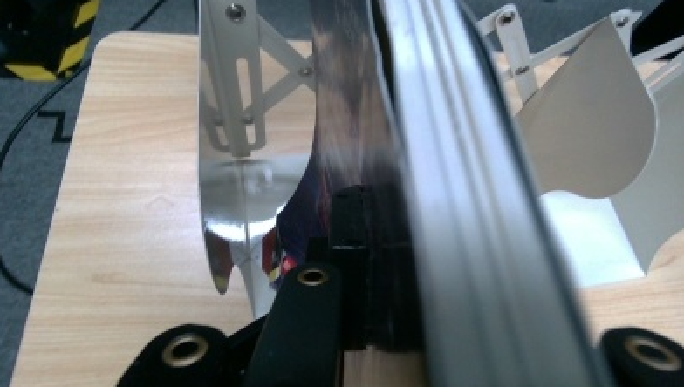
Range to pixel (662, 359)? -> approx. 62 mm
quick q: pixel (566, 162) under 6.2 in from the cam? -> no
